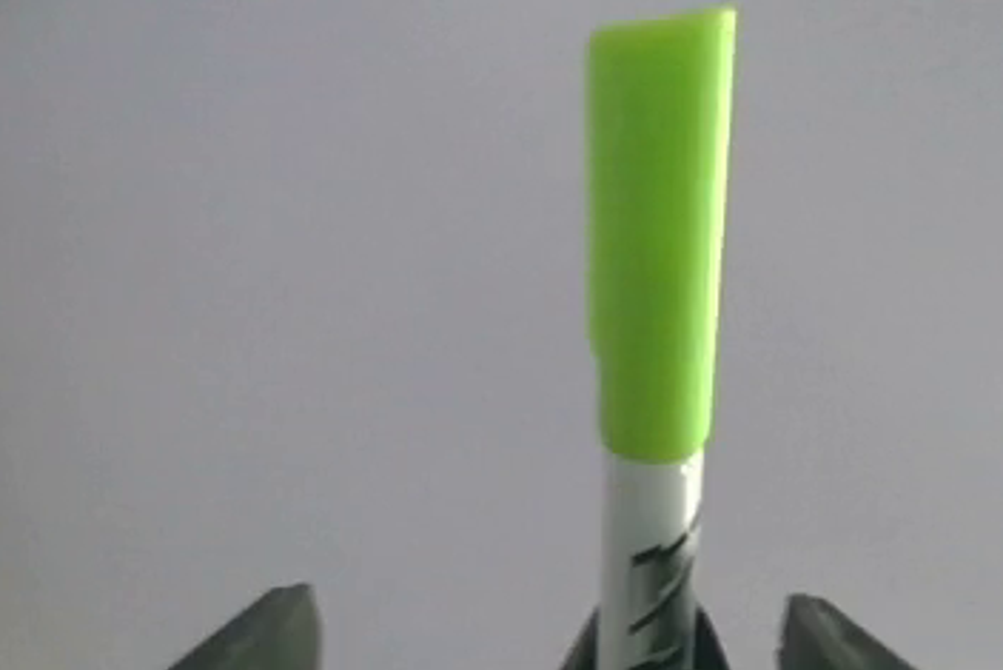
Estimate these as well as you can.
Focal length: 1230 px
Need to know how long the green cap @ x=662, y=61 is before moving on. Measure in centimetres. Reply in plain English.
Looks like 4.1 cm.
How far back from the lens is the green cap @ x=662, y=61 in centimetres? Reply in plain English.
10.1 cm, roughly.
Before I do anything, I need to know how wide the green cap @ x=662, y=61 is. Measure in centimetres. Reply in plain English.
Close to 1.1 cm.
